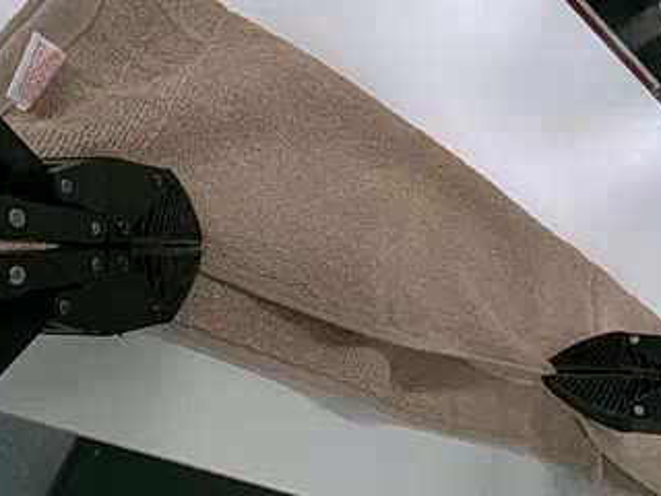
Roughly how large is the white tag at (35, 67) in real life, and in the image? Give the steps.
Real size ≈ 2.9 cm
Edges: (13, 103), (51, 41)
Size in the image = sqrt((51 - 13)^2 + (103 - 41)^2) = 73 px
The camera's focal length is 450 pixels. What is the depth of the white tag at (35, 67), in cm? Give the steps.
Depth = focal length * real size / size in the image = 450 * 2.9 / 73 = 17.9 cm
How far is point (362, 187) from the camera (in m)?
0.264
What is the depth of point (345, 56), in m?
0.300
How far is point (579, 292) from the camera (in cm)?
35.5
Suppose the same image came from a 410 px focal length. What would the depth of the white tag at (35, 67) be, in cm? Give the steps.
Depth = focal length * real size / size in the image = 410 * 2.9 / 73 = 16.3 cm
